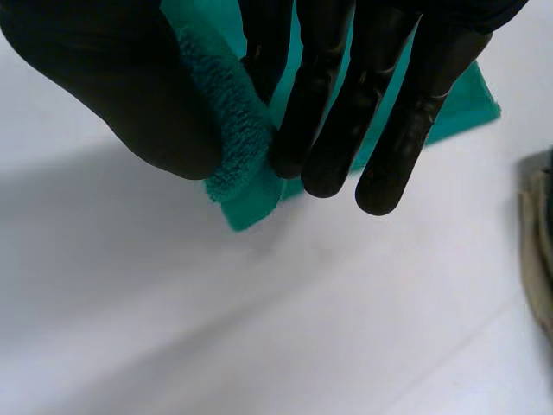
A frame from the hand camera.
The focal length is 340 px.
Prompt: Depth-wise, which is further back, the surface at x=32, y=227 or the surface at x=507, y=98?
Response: The surface at x=507, y=98

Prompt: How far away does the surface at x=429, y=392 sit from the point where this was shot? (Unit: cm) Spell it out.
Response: Twenty-seven centimetres

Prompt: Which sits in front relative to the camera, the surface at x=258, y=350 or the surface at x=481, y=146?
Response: The surface at x=258, y=350

